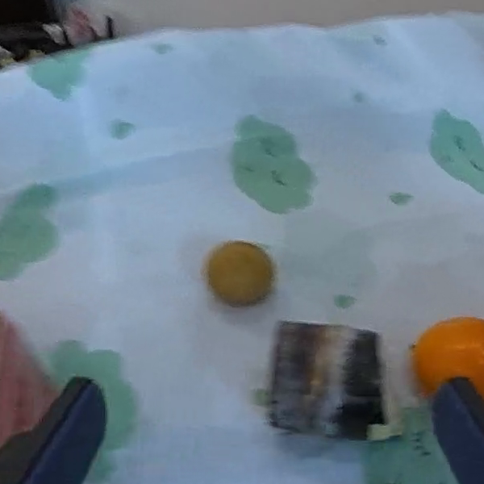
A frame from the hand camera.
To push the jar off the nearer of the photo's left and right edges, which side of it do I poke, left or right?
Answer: left
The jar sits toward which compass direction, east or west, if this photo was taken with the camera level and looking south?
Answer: west
